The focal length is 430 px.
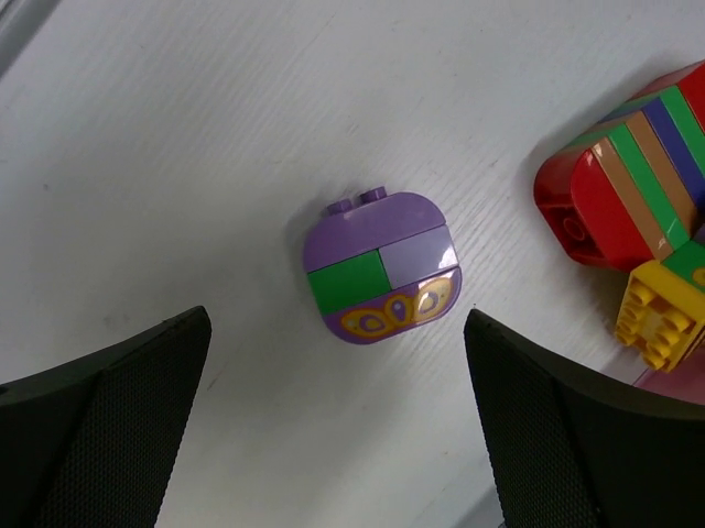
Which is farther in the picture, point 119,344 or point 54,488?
point 119,344

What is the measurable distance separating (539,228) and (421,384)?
4.00 inches

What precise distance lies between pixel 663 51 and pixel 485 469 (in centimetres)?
23.7

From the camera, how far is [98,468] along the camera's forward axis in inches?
3.40

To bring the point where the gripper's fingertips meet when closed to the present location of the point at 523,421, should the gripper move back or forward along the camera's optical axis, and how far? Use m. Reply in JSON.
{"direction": "back", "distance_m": 0.052}

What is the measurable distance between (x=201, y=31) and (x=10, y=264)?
0.462 ft

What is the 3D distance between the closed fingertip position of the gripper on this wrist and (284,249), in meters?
0.073

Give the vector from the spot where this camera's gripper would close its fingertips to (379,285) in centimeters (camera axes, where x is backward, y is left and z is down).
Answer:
(-3.5, -1.8, -1.0)

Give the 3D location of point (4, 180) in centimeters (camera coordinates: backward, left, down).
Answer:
(-19.6, 16.0, -4.1)

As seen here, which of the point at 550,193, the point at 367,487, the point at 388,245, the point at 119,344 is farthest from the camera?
the point at 367,487

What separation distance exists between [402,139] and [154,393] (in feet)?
0.516

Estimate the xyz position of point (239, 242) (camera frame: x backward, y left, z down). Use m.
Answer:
(-0.209, 0.055, -0.014)

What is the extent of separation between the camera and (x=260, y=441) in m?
0.222

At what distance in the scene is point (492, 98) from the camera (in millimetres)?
211

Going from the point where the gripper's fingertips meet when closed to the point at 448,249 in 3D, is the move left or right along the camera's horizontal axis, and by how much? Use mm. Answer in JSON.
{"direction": "right", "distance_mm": 48}

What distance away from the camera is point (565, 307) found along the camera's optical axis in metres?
0.229

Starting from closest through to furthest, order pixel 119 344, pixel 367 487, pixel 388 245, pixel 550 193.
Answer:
1. pixel 119 344
2. pixel 388 245
3. pixel 550 193
4. pixel 367 487

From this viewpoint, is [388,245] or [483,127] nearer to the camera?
[388,245]

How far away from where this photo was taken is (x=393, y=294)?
0.608ft

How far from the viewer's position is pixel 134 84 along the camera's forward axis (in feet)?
0.643

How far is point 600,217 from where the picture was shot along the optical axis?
19.1 centimetres

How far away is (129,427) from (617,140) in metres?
0.211

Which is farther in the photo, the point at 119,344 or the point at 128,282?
the point at 128,282

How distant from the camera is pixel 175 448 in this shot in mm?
124

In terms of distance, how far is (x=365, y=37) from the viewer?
0.665 feet

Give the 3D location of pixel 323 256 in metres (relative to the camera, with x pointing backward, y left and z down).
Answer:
(-0.182, 0.012, -0.006)

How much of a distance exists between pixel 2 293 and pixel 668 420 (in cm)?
25.3
